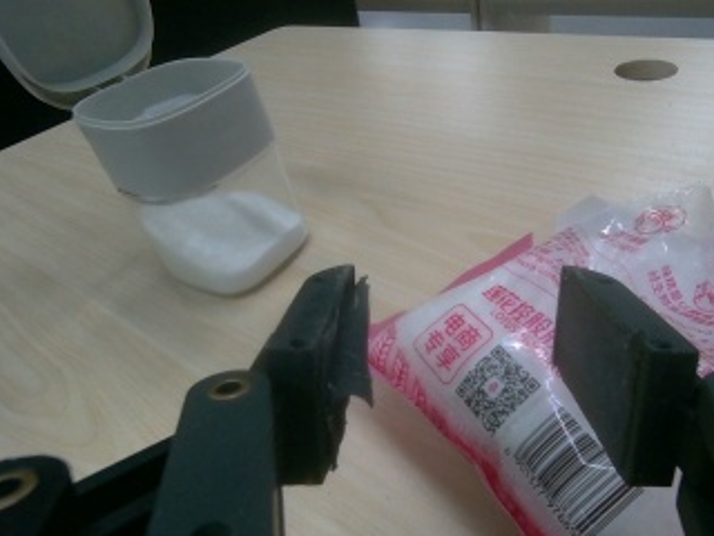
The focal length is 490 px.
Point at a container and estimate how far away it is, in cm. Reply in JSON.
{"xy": [170, 119], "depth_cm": 20.1}
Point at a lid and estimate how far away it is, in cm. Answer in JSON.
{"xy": [70, 43], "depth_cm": 23.8}
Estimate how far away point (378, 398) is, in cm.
20.5
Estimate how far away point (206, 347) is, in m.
0.24
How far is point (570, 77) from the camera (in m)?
0.42
